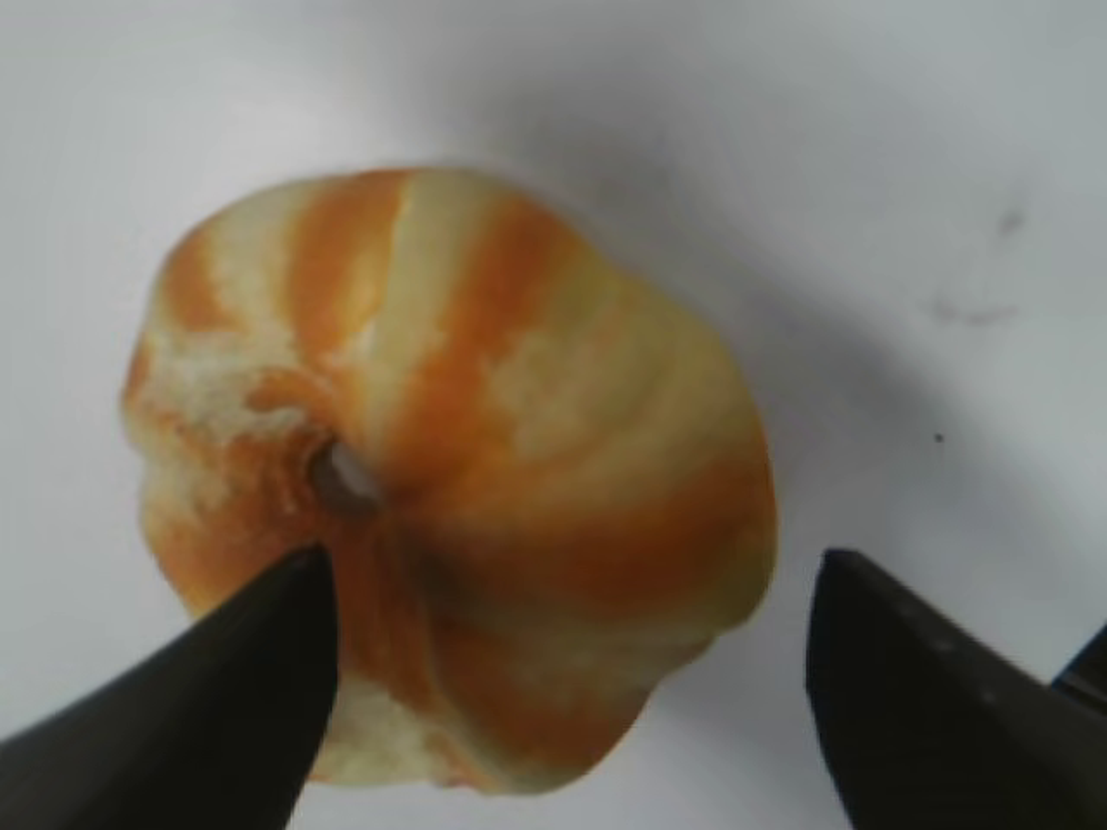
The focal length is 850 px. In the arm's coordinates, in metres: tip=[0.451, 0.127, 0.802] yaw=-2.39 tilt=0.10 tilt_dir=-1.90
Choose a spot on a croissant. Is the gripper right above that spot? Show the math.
Croissant: at (466, 381)
Where the gripper would land: (574, 620)
Error right in the image ≈ -0.015 m
Error up in the image ≈ 0.037 m
Image right, in the arm's axes = (cos(yaw), sin(yaw)) = (cos(-2.39), sin(-2.39)) = (-0.731, -0.683)
Image up, in the arm's axes = (-sin(yaw), cos(yaw)) = (0.683, -0.731)
Move = error right × image right + error up × image up = -0.015 × (-0.731, -0.683) + 0.037 × (0.683, -0.731) = (0.036, -0.017) m
New position = tip + move = (0.451, 0.127) + (0.036, -0.017) = (0.487, 0.110) m
Distance to move = √(0.036² + (-0.017)²) = 0.040 m
Lined up (within 0.02 m)? 0.040 ≥ 0.02, so no
